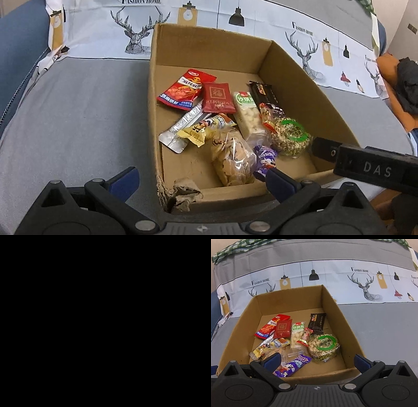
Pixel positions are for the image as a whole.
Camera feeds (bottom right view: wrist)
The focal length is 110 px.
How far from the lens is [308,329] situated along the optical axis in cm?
31.8

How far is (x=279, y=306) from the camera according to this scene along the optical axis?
0.442 meters

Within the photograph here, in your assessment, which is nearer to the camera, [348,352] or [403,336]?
[348,352]

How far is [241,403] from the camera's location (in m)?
0.034

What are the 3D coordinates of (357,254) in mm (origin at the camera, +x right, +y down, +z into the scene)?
(273, -447, 585)

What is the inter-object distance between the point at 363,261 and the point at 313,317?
54.6 cm

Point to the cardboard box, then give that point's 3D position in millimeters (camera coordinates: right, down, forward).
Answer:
(350, 332), at (71, 18, 212)

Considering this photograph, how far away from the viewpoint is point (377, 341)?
32.7 cm

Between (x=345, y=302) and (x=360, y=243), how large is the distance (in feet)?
1.508

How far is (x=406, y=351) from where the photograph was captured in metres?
0.272

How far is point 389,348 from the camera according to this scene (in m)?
0.297

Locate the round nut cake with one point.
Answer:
(324, 345)

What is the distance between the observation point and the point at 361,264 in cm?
59.9

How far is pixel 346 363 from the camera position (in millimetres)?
247

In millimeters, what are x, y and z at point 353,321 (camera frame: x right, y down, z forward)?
(155, -9, 426)

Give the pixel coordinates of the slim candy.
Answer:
[305,337]

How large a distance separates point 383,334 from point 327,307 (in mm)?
231

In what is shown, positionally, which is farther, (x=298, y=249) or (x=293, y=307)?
(x=298, y=249)

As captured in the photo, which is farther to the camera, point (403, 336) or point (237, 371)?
point (403, 336)

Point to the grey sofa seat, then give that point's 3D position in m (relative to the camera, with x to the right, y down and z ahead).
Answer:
(393, 329), at (0.316, 0.022, 0.365)

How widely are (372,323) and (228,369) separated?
45.5cm
